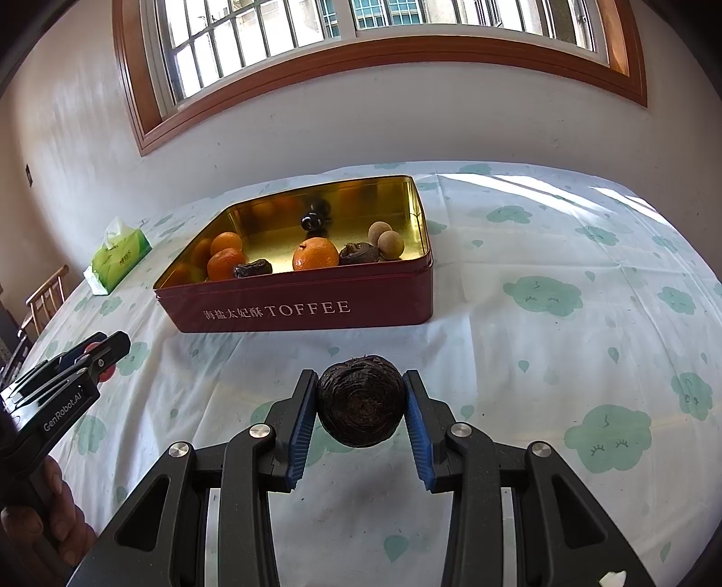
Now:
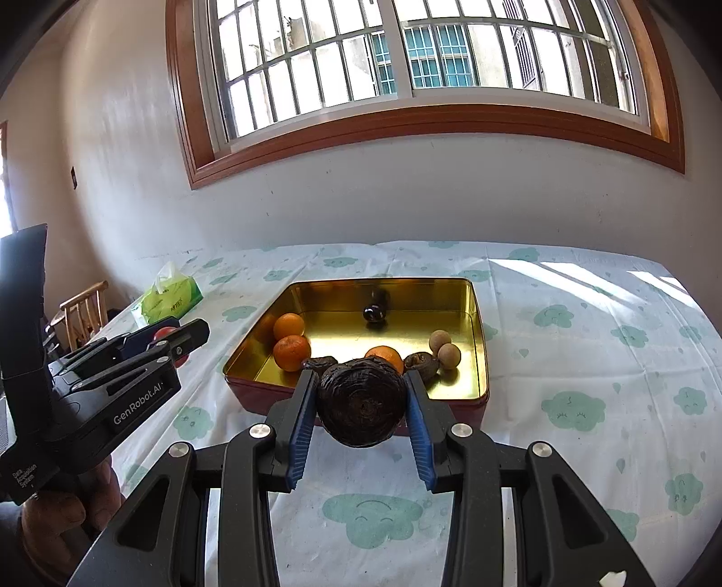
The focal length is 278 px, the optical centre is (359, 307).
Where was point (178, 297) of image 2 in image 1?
[126, 250]
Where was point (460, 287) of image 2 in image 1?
[402, 187]
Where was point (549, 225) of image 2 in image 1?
[503, 148]
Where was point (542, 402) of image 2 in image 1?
[503, 286]
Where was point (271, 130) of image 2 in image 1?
[217, 85]
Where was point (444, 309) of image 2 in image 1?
[387, 212]
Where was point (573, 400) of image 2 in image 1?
[541, 285]
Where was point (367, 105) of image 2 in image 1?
[310, 49]
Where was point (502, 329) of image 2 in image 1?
[451, 225]
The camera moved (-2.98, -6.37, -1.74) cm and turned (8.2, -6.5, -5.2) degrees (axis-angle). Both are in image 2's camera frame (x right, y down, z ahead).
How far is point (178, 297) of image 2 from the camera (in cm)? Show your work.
In image 1: (126, 250)
Lens distortion: too large to triangulate
Estimated depth ≈ 43.9 cm
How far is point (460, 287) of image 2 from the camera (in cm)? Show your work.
In image 1: (402, 187)
Lens distortion: too large to triangulate
Estimated depth ≈ 31.3 cm
